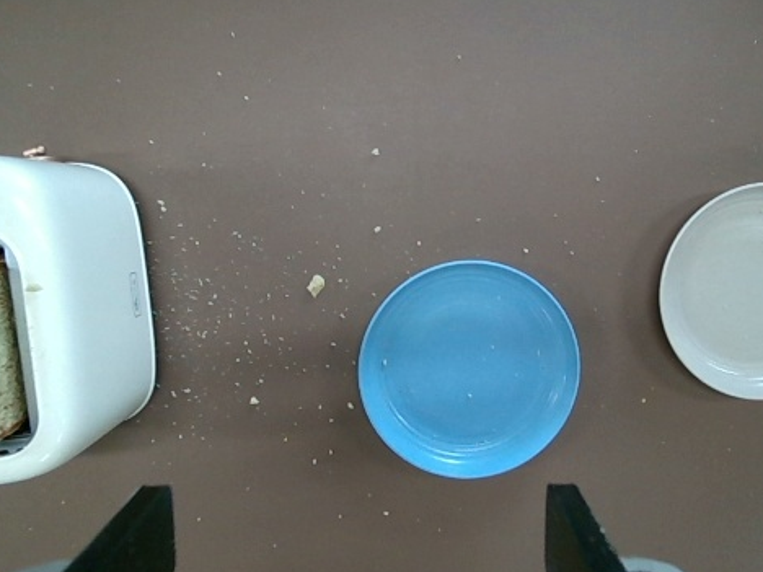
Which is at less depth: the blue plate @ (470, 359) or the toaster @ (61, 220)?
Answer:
the toaster
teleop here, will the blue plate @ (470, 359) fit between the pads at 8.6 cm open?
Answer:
nope
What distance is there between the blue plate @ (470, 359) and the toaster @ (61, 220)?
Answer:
about 35 cm
